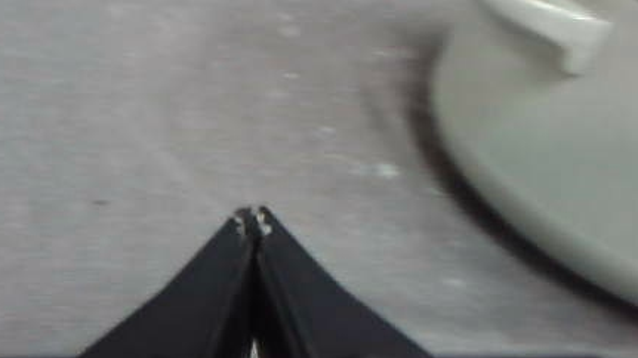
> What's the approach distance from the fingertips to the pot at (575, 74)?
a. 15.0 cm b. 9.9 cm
a.
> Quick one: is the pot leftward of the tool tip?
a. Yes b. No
b.
